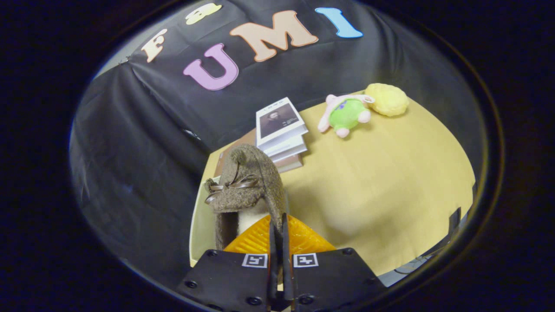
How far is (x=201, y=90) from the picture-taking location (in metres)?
0.667

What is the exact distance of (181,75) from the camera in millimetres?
544

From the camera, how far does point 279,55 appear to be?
1.718 feet

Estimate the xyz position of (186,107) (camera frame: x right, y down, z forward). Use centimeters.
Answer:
(-64.3, -42.2, 73.6)

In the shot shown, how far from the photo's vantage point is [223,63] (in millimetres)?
539

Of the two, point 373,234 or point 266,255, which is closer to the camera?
point 266,255

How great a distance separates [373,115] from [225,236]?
1.968 feet

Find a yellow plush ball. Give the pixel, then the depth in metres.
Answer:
(386, 99), 0.347 metres

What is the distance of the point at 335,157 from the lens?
422 millimetres

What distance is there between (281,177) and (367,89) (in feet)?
1.760

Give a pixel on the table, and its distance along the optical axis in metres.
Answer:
(390, 181), 0.294 metres

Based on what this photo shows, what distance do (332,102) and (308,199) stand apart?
1.281 ft

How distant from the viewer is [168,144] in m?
0.708

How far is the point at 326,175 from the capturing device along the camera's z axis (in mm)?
399

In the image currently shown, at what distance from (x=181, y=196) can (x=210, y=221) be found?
55.6 centimetres

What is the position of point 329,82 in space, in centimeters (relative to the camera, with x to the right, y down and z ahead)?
(27.1, -51.2, 64.7)

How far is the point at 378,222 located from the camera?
25.4 centimetres

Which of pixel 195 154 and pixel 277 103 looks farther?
pixel 195 154

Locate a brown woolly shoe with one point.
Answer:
(249,181)

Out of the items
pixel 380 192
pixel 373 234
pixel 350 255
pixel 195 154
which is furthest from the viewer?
pixel 195 154
